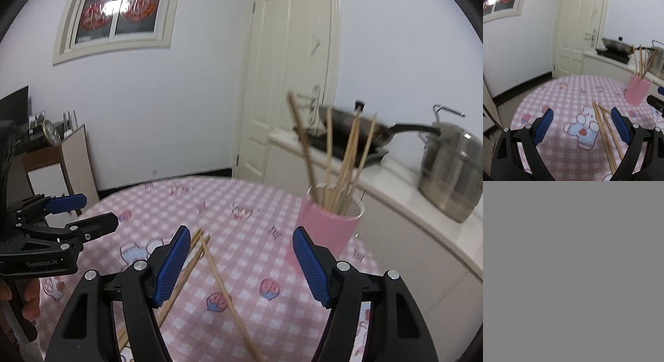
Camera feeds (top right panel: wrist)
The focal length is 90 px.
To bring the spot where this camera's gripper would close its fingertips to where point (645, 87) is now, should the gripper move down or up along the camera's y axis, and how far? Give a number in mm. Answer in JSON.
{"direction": "up", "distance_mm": 35}

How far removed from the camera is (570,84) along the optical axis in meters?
0.351

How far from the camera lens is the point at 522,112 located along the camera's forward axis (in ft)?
0.698

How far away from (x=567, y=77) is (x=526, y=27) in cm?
126.6

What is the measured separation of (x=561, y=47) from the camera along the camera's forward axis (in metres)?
1.365

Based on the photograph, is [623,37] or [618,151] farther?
[623,37]

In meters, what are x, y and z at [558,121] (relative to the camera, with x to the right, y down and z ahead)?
(-0.039, 0.078, 0.209)

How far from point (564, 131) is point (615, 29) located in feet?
3.562

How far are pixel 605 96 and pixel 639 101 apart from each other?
0.141m

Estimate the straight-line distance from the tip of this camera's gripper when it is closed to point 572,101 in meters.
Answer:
0.140

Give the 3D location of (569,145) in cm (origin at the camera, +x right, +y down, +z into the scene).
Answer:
(-1.2, 11.8, 15.7)

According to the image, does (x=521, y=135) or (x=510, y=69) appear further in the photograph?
(x=510, y=69)

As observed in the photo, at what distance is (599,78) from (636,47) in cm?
72.9

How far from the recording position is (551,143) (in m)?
0.158

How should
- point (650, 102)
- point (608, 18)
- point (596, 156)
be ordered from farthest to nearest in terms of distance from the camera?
point (608, 18), point (596, 156), point (650, 102)

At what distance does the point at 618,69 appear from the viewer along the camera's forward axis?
19.47 inches

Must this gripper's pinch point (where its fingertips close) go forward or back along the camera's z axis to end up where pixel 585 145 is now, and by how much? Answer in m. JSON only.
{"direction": "forward", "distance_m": 0.028}

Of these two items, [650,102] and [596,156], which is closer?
[650,102]

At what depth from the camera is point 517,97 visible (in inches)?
48.43

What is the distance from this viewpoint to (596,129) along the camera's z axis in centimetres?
19.3

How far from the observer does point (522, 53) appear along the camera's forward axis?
1127mm

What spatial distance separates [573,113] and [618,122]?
0.160 meters

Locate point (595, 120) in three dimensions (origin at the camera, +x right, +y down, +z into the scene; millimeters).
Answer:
(58, 80, 218)

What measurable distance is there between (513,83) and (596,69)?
1.364 metres

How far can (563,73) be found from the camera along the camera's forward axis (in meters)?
1.607

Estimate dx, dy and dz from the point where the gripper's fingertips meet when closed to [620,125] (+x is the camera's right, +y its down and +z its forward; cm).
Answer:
(3.6, 1.1, -5.5)

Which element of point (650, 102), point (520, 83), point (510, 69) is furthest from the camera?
point (520, 83)
